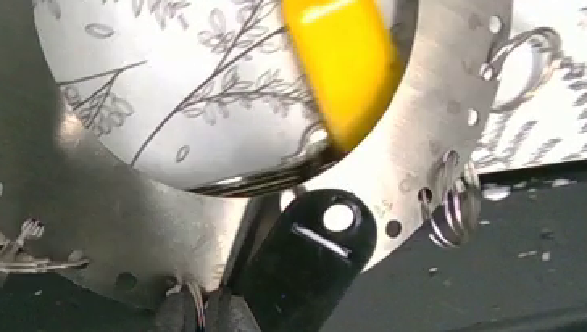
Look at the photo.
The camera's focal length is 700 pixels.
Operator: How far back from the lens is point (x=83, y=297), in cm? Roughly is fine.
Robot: around 16 cm
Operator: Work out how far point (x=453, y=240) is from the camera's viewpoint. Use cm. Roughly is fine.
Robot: around 19 cm
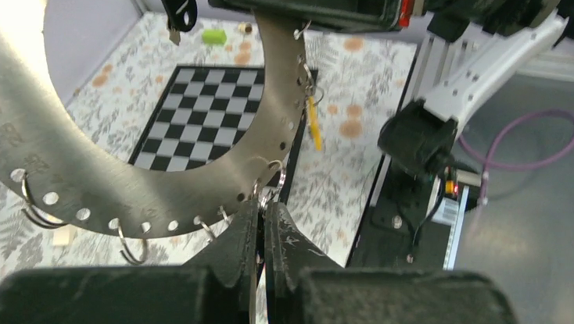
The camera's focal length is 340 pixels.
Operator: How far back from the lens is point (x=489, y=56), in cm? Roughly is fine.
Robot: around 42 cm
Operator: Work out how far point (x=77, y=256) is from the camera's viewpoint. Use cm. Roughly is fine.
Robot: around 56 cm
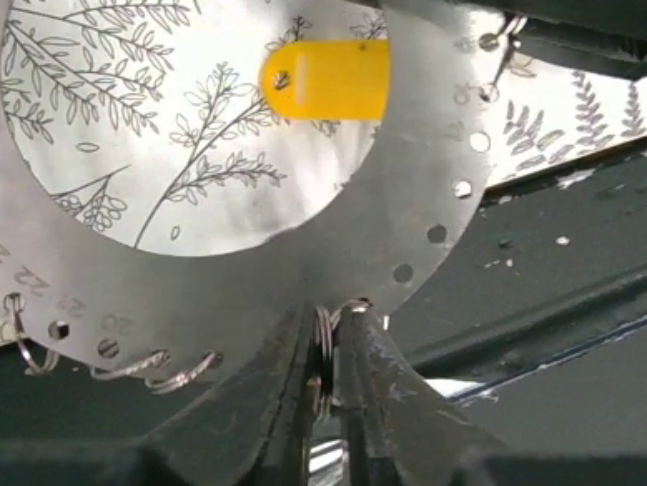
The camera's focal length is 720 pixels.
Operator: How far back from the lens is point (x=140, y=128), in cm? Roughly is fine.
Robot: around 20 cm
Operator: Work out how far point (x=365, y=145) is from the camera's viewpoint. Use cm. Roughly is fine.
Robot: around 22 cm
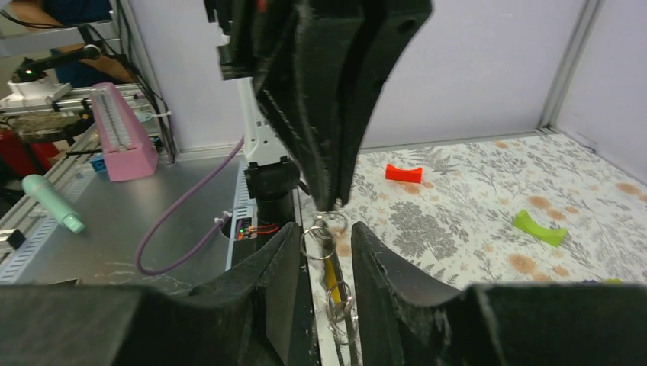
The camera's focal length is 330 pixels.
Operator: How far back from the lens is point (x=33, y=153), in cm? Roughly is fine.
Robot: around 160 cm
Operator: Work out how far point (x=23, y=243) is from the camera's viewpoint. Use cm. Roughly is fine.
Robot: around 59 cm
